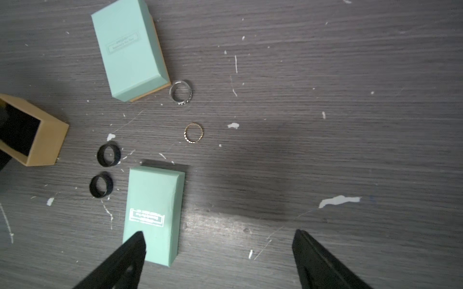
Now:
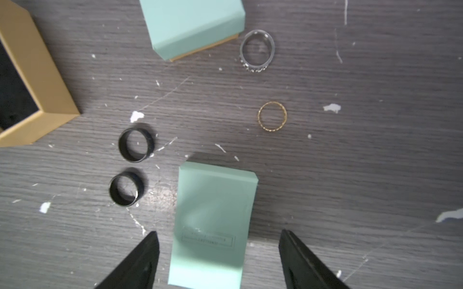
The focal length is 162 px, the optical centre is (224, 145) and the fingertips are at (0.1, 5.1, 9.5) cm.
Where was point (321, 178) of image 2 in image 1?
[230, 175]
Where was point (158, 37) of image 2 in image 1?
[115, 90]
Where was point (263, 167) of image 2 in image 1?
[190, 168]
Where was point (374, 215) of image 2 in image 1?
[271, 203]
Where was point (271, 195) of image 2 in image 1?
[197, 189]
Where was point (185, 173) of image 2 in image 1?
[132, 171]
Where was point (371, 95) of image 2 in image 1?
[258, 116]
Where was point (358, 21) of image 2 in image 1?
[244, 70]
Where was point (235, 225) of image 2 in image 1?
[164, 208]
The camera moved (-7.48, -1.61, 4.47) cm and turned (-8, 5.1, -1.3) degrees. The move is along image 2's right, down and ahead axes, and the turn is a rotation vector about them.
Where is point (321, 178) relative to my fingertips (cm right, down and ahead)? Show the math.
Same point in image 1: (230, 175)
Lens distortion: small
With the camera's turn undone = (230, 175) rotated by (8, -5.1, 1.3) degrees = (215, 152)
Parallax in x = 215 - 321 = -106 px
Pixels from centre = 215 - 224 = -9 px
Depth = (focal length * move right - pixels from centre * move ahead) / parallax = (162 * (-7.48) - (-9) * 4.47) / (-106) = (-1211.76 - (-40.23)) / (-106) = -1171.53 / (-106) = 11.1 cm
Right of the camera = (x - centre x) * depth / focal length = (321 - 224) * 11.1 / 162 = 6.6 cm
Down from the camera = (y - centre y) * depth / focal length = (178 - 145) * 11.1 / 162 = 2.3 cm
From the fingertips = (right, down, depth) - fingertips = (6.6, 2.3, 11.1) - (0.1, 5.1, 9.5) = (6.5, -2.8, 1.6) cm
Between the fingers? no
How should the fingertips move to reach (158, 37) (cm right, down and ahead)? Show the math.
Same point in image 1: (115, 90)
Lens distortion: small
With the camera's turn undone = (115, 90) rotated by (8, -5.1, 1.3) degrees = (86, 55)
Parallax in x = 86 - 158 = -72 px
Pixels from centre = 86 - 224 = -138 px
Depth = (focal length * move right - pixels from centre * move ahead) / parallax = (162 * (-7.48) - (-138) * 4.47) / (-72) = (-1211.76 - (-616.86)) / (-72) = -594.9 / (-72) = 8.3 cm
Right of the camera: about -3.4 cm
Down from the camera: about -5.2 cm
From the fingertips = (right, down, depth) - fingertips = (-3.4, -5.2, 8.3) - (0.1, 5.1, 9.5) = (-3.5, -10.3, -1.2) cm
Between the fingers? no
